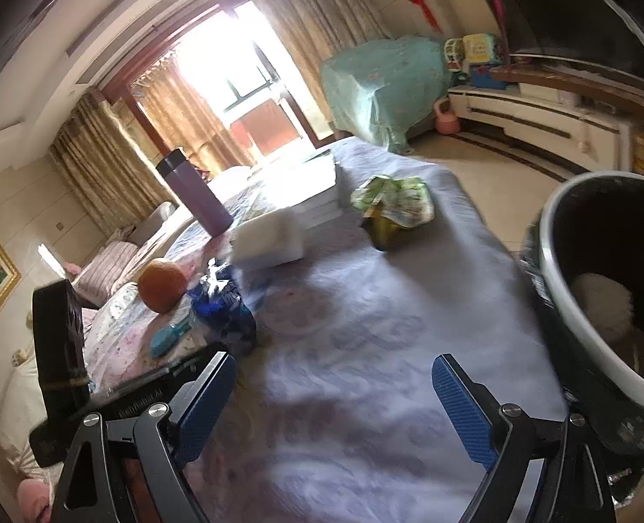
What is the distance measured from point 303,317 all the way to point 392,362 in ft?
0.268

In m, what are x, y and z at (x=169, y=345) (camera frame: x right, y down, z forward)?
(-0.184, 0.097, 0.271)

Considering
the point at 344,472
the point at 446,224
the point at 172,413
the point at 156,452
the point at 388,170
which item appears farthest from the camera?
the point at 388,170

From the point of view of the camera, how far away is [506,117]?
35.05 inches

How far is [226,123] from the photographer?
9.526ft

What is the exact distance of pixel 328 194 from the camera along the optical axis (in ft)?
0.921

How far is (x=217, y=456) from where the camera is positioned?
0.136 metres

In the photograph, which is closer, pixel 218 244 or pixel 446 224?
pixel 446 224

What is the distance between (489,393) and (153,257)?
73.02 inches

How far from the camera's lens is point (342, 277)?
20.4 cm

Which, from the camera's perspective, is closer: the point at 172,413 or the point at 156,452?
the point at 156,452

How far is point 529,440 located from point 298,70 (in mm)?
2432

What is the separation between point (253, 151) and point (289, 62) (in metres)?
1.554

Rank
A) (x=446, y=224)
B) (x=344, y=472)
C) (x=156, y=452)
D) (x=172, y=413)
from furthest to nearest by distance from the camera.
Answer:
1. (x=446, y=224)
2. (x=344, y=472)
3. (x=172, y=413)
4. (x=156, y=452)

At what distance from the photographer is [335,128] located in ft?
6.997

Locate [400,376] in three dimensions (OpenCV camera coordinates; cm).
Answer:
(4.0, 5.8, 12.3)

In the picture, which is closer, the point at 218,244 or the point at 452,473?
the point at 452,473

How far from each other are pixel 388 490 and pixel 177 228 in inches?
69.10

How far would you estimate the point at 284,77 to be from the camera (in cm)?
192.4

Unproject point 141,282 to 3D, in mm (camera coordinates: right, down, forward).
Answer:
(-283, 27, 346)

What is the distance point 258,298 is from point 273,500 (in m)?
0.175

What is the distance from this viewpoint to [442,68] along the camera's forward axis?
1180mm

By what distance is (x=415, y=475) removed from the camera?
3.28 inches
